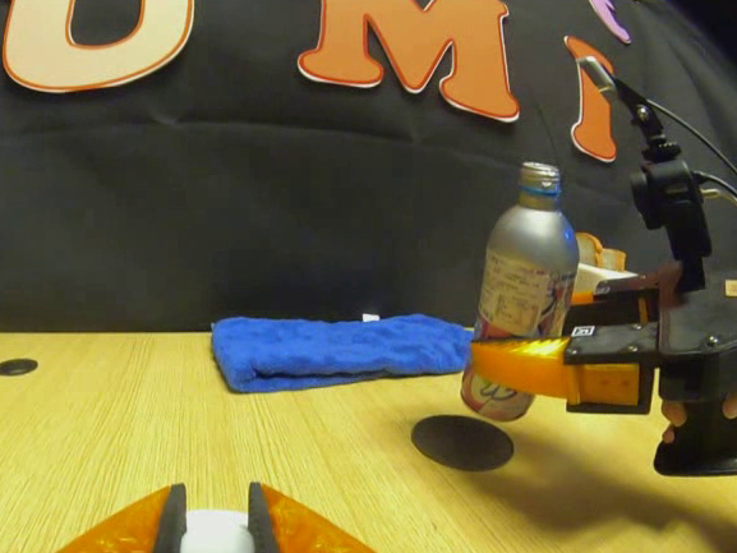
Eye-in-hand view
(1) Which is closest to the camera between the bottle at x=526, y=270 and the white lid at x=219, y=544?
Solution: white lid
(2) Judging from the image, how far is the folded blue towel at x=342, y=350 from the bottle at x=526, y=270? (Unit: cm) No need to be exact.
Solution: 23
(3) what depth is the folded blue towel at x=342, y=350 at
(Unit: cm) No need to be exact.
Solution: 43
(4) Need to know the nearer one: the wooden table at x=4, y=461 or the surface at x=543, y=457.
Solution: wooden table at x=4, y=461
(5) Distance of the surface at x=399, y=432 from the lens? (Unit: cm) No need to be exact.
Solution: 33
